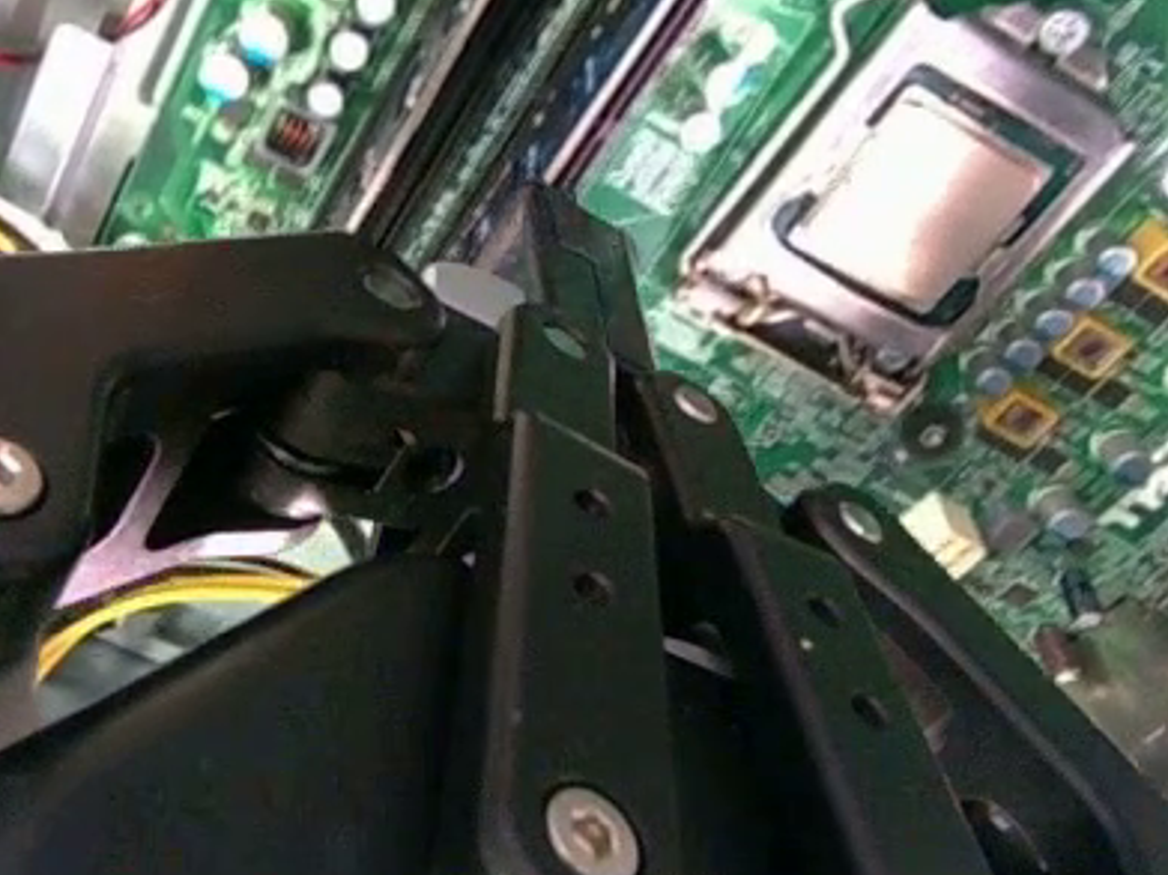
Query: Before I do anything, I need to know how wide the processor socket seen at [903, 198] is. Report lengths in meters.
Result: My estimate is 0.066 meters.
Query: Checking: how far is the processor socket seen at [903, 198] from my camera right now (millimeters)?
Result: Around 196 millimeters.
